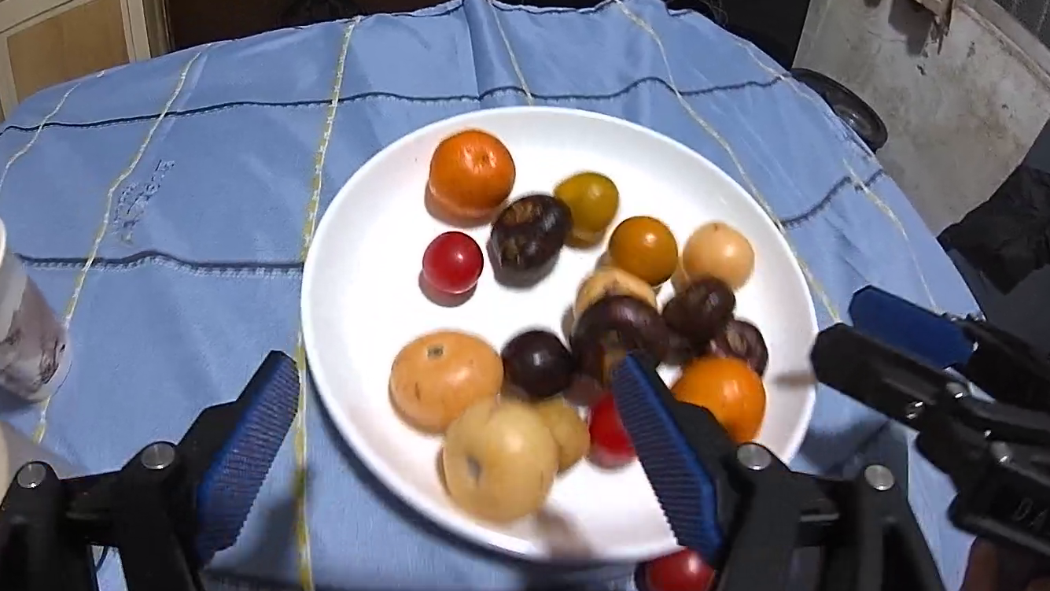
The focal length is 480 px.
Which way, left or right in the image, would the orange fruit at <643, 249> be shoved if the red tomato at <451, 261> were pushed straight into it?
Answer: Right.
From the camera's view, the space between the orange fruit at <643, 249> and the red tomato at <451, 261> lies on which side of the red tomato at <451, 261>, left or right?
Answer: Right.
